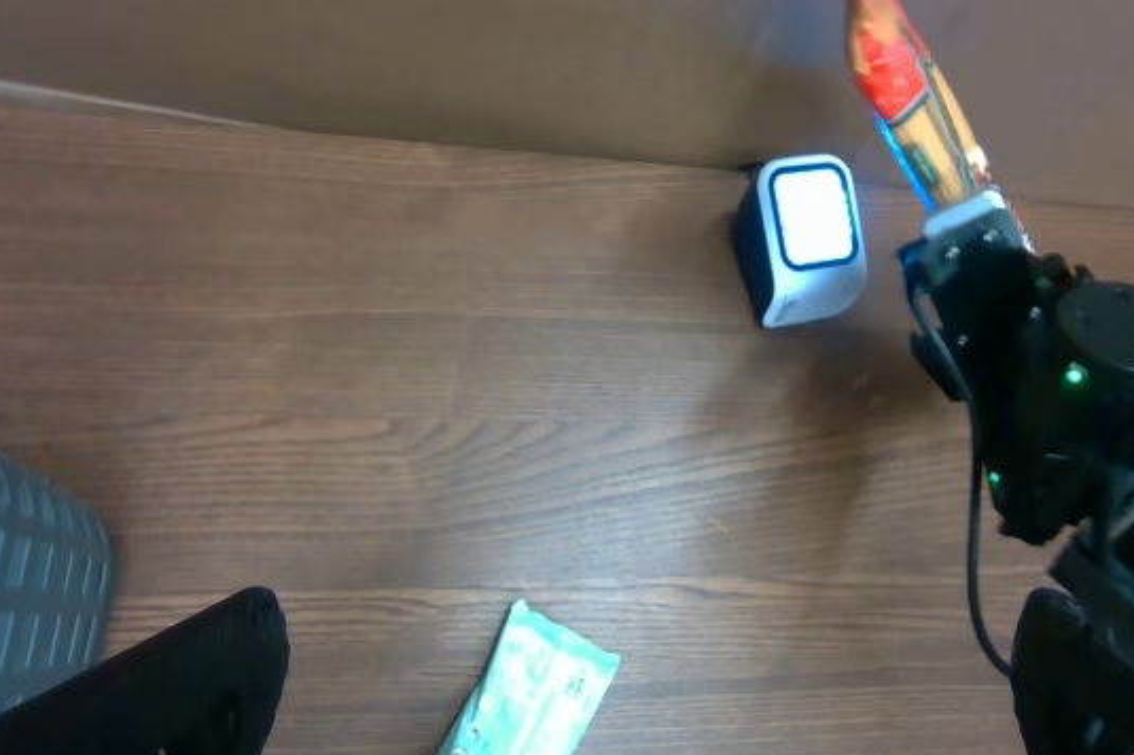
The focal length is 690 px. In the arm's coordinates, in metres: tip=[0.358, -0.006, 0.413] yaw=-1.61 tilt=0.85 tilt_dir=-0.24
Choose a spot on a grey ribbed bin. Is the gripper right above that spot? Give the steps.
Grey ribbed bin: pixel (34, 554)
Going straight down, the gripper lands at: (504, 646)
Error right in the image ≈ -0.241 m
Error up in the image ≈ 0.039 m
Image right, in the arm's axes = (cos(yaw), sin(yaw)) = (cos(-1.61), sin(-1.61)) = (-0.039, -0.999)
Image up, in the arm's axes = (-sin(yaw), cos(yaw)) = (0.999, -0.039)
Move = error right × image right + error up × image up = -0.241 × (-0.039, -0.999) + 0.039 × (0.999, -0.039) = (0.048, 0.239) m
Target = tip + move = (0.358, -0.006) + (0.048, 0.239) = (0.406, 0.233) m
Distance to move = √(0.048² + 0.239²) = 0.244 m
Lined up (within 0.02 m)? 0.244 ≥ 0.02, so no
